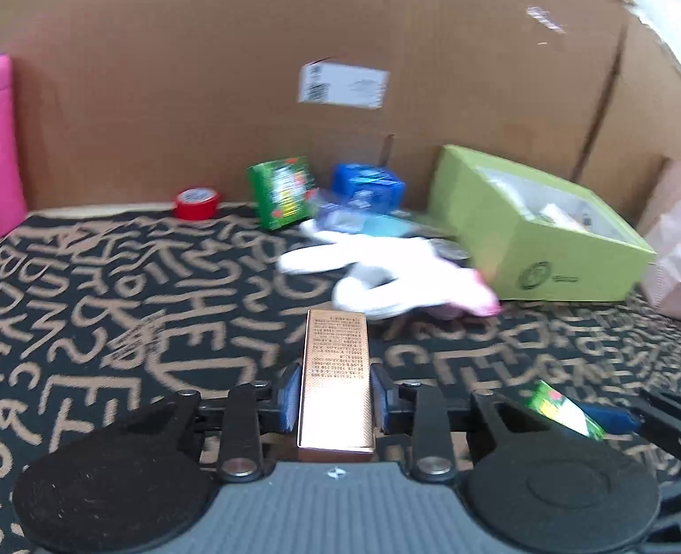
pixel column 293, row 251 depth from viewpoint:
0.26 m.
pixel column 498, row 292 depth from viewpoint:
0.27 m.
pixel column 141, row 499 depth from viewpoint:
0.04 m.
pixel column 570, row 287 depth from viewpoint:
0.29 m.
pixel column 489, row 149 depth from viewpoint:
0.36 m.
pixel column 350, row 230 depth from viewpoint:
0.28 m.
